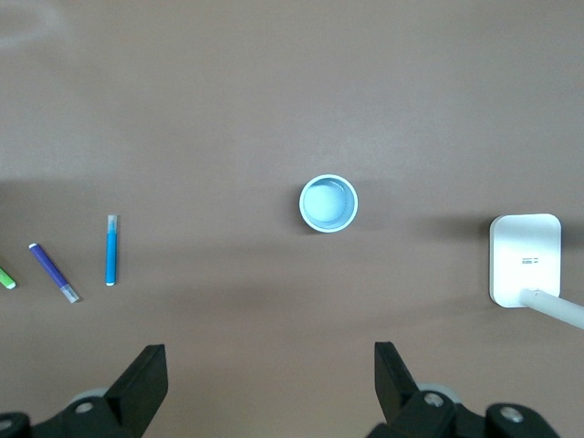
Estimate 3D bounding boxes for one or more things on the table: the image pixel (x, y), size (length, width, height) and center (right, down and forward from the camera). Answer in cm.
1. light blue cup: [328, 203]; [9.2, 8.9, 8.5]; [6.0, -2.8, 60.2] cm

